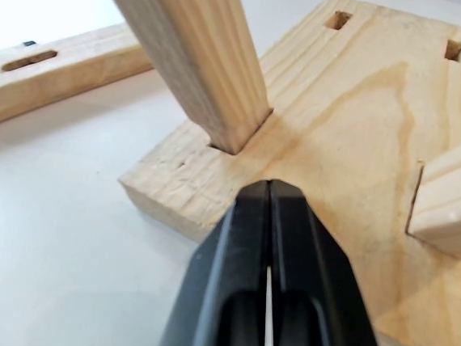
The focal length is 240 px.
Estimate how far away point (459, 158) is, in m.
0.081
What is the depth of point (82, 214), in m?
0.106
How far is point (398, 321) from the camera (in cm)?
7.7
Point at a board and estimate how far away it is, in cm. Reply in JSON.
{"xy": [40, 74], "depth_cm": 13.5}
